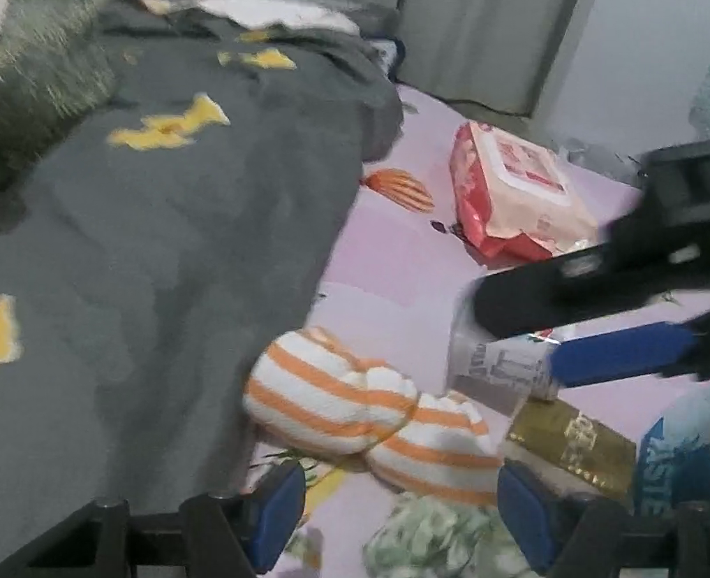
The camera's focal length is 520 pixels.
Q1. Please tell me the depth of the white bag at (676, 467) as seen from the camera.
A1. 0.250 meters

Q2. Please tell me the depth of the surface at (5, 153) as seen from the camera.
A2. 0.299 meters

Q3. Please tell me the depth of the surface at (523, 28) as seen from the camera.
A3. 2.036 meters

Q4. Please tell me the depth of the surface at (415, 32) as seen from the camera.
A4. 2.169 meters

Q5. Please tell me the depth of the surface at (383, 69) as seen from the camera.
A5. 0.567 meters

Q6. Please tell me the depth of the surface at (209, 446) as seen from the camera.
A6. 0.207 meters

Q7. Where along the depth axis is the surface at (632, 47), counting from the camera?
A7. 1.735 meters

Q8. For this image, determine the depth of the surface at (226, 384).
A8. 0.228 meters

